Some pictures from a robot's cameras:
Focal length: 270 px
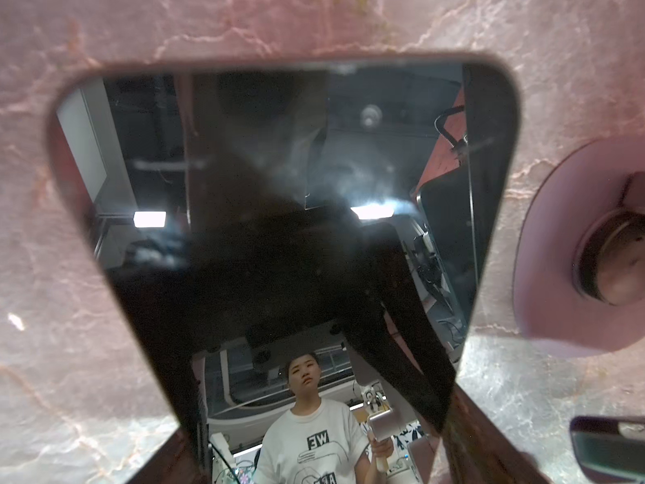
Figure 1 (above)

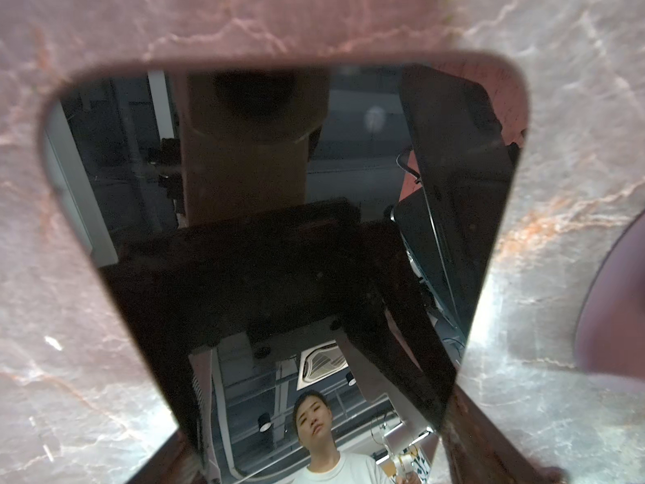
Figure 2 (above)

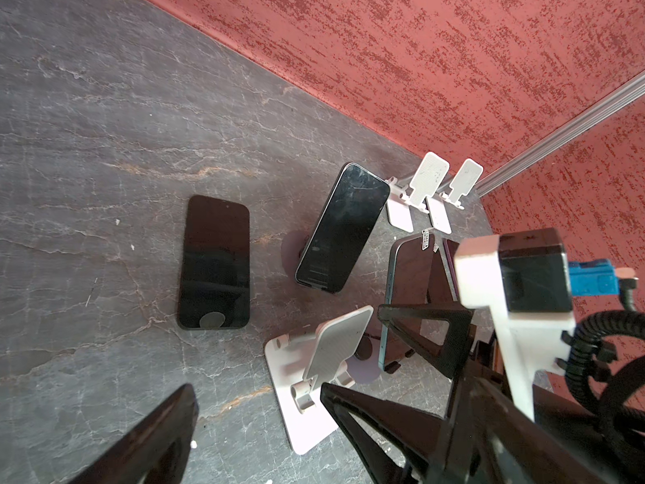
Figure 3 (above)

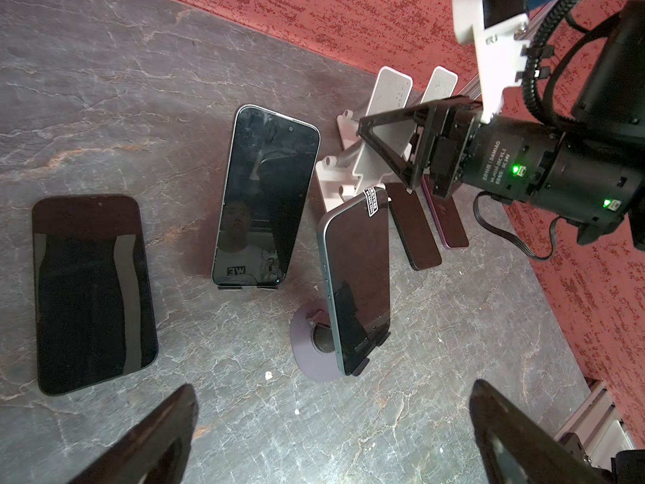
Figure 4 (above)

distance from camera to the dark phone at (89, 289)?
23.2 cm.
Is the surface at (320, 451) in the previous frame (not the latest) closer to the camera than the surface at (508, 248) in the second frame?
No.
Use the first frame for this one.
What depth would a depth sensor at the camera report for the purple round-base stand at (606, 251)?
9.4 cm.
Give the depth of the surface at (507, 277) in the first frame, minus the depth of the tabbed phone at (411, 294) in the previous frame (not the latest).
-20.2 cm.
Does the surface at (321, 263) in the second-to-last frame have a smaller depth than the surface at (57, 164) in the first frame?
No.
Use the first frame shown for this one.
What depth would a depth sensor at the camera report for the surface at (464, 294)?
10.0 cm.
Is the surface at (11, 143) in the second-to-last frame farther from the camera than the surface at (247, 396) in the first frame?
Yes.
